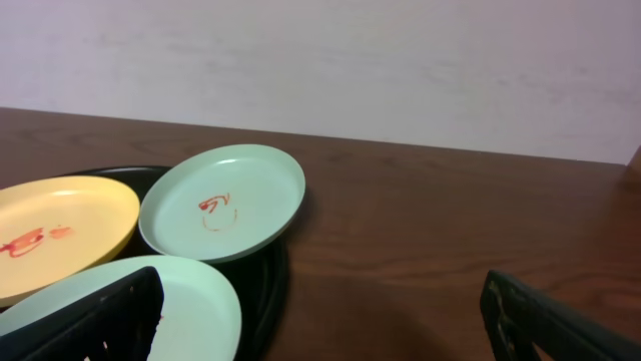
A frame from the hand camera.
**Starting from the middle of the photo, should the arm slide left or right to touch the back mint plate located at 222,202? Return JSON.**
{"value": "left"}

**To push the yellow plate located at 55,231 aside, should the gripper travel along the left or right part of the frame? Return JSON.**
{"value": "left"}

